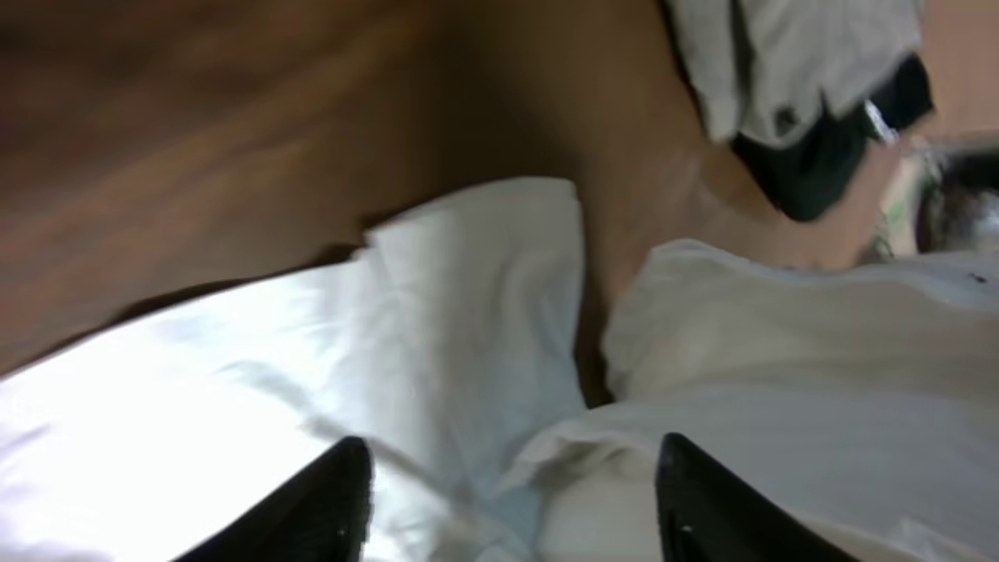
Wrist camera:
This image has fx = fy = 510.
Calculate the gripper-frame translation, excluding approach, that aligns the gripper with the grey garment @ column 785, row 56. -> Move the gripper 17.8cm to the right and 6.0cm up.
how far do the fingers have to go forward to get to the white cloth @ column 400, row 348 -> 12.5cm forward.
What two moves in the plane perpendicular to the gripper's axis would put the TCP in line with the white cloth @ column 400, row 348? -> The sideways and vertical offset from the gripper's axis to the white cloth @ column 400, row 348 is 4.7cm to the left and 5.8cm down.
